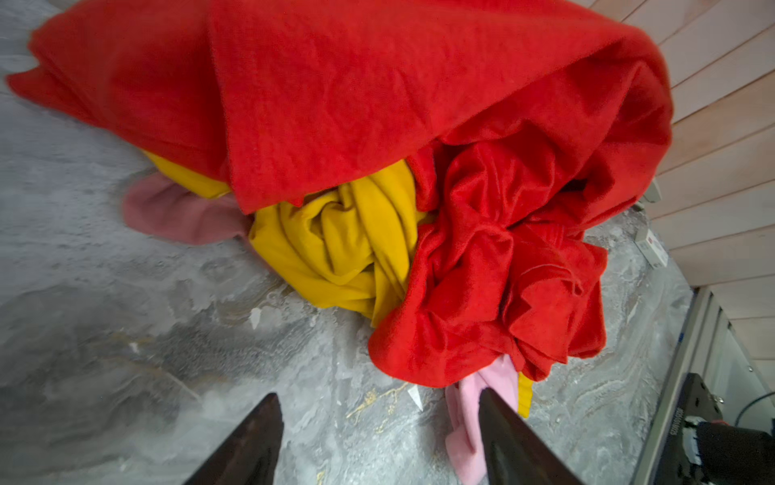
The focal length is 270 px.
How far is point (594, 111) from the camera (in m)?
0.127
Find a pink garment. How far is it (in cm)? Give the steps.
Location: (165, 211)
Endpoints: (178, 241), (193, 193)
Apparent size = sqrt((193 - 178)^2 + (241 - 193)^2) = 50 px
Actual size ≈ 3.0 cm
Depth = focal length * actual size / apparent size = 270 * 3.0 / 50 = 16.2 cm
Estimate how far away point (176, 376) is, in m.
0.154
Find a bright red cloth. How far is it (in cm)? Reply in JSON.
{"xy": [281, 95], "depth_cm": 11.4}
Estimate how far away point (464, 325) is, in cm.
18.3
